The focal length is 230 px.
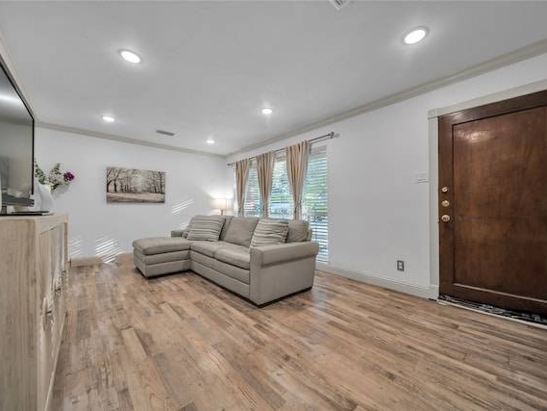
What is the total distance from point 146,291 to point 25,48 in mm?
2605

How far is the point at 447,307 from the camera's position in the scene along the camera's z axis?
7.49 feet

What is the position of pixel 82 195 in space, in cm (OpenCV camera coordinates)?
(-339, -17, 414)

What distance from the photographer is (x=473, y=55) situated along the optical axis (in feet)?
6.70

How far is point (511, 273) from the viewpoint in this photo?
205cm

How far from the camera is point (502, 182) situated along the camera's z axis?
82.3 inches

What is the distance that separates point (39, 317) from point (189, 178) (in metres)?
4.67

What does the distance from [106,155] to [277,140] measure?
3.26 meters

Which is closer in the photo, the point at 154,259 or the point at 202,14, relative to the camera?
the point at 202,14

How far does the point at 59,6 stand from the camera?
1632 mm

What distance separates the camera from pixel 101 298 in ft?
8.42

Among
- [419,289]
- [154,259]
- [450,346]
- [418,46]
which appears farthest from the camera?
[154,259]

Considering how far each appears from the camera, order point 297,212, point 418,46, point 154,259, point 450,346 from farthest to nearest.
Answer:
point 297,212 → point 154,259 → point 418,46 → point 450,346

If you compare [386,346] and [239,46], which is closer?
[386,346]

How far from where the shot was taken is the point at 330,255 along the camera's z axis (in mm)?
3538

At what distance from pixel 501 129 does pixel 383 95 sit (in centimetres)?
126

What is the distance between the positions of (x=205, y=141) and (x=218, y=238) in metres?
2.20

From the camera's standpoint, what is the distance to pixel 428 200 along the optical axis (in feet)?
8.27

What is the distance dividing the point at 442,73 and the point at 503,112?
0.69 metres

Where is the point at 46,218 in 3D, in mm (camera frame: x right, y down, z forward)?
(-1089, 64, 1124)

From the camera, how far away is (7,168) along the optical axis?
1331 millimetres

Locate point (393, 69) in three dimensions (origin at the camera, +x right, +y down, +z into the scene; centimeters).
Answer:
(123, -139, 228)

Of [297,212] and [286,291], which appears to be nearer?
[286,291]
